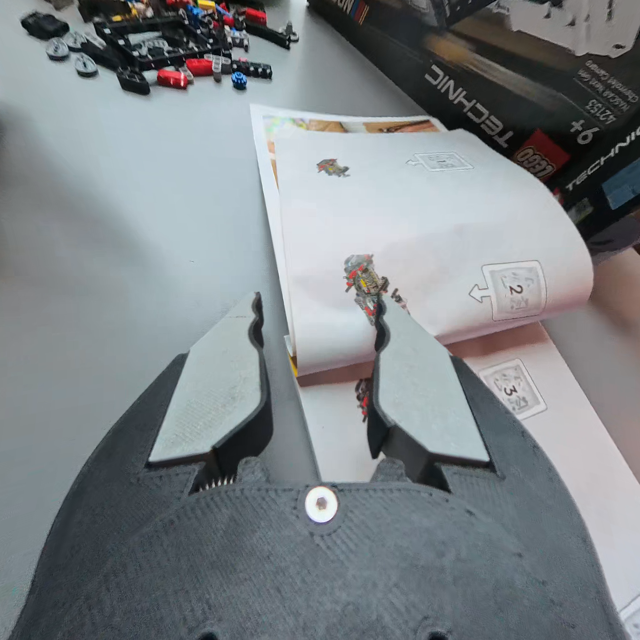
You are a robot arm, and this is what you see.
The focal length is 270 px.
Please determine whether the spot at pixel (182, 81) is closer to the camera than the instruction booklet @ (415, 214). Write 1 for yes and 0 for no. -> 0
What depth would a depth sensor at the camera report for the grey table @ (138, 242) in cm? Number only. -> 17.2
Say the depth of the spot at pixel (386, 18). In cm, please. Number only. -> 28.9
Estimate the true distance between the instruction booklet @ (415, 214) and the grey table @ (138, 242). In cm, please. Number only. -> 17.3
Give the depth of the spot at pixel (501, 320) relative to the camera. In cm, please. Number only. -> 15.3
